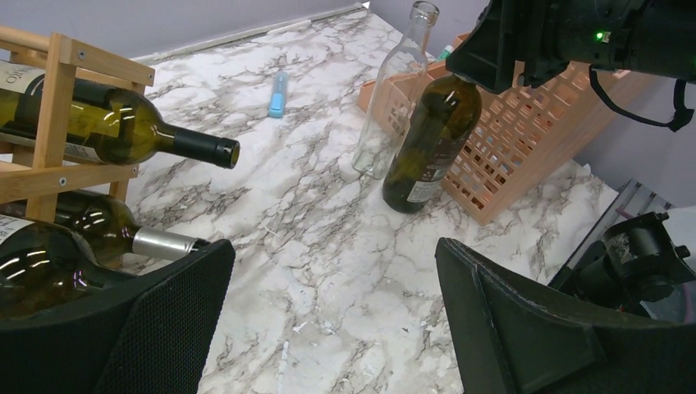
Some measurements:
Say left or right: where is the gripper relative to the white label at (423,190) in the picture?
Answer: Left
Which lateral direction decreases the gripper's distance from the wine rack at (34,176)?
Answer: Left
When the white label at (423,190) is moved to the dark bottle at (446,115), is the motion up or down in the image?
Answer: Up
